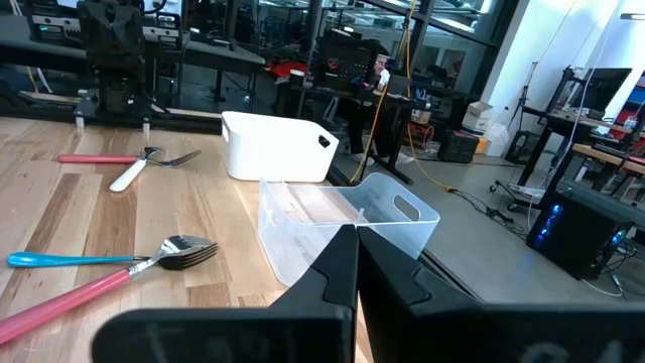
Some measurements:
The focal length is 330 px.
1. How far do the fingertips need to slide left or right to match up with the teal handle? Use a full sentence.
The left-right offset of the teal handle with respect to the end effector is 11.1 inches to the left.
2. Camera-to-teal handle range? Use a full sentence.
From the lens, the teal handle is about 11.3 inches away.
